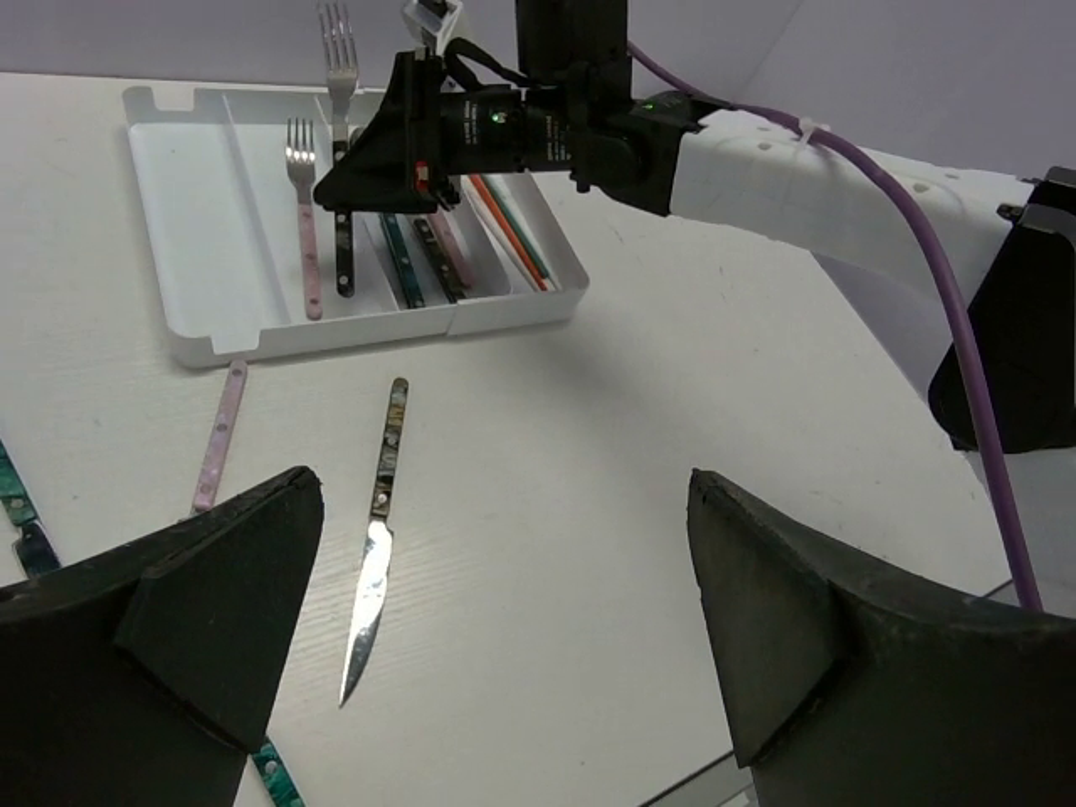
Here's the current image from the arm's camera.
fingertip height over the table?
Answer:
The tips are 30.4 centimeters up.
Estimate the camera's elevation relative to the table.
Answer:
It's 43.3 centimeters up.
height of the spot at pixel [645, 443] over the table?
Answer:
It's 0.0 centimeters up.
